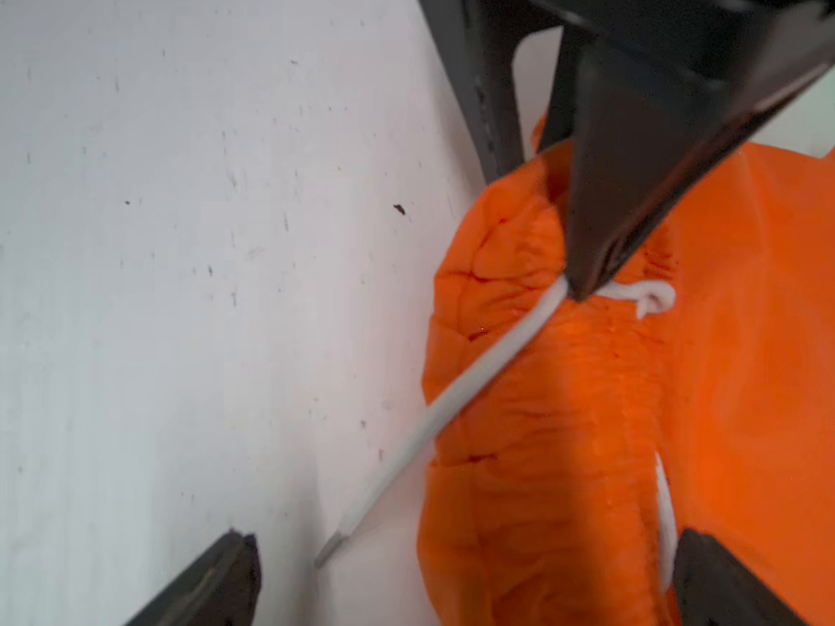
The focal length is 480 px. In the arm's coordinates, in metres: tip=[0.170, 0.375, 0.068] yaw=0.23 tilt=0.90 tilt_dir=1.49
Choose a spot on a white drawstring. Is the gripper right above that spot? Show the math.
White drawstring: at (458, 387)
Going straight down, the gripper lands at: (389, 536)
Offset right in the image ≈ 0.004 m
Offset up in the image ≈ 0.035 m
Image right, in the arm's axes = (cos(yaw), sin(yaw)) = (cos(0.23), sin(0.23)) = (0.974, 0.228)
Image up, in the arm's axes = (-sin(yaw), cos(yaw)) = (-0.228, 0.974)
Move = offset right · image right + offset up · image up = 0.004 · (0.974, 0.228) + 0.035 · (-0.228, 0.974) = (-0.004, 0.035) m
Goal = tip + move = (0.170, 0.375) + (-0.004, 0.035) = (0.166, 0.410) m
Distance to move = √((-0.004)² + 0.035²) = 0.035 m
Lined up (within 0.02 m)? 0.035 ≥ 0.02, so no
